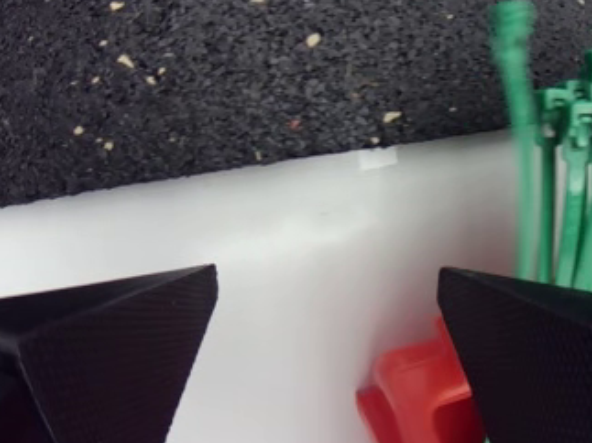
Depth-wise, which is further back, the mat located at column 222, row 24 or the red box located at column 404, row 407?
The mat
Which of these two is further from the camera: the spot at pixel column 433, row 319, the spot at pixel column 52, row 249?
The spot at pixel column 433, row 319
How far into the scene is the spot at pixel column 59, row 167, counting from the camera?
131 mm
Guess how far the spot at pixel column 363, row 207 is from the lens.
158 mm
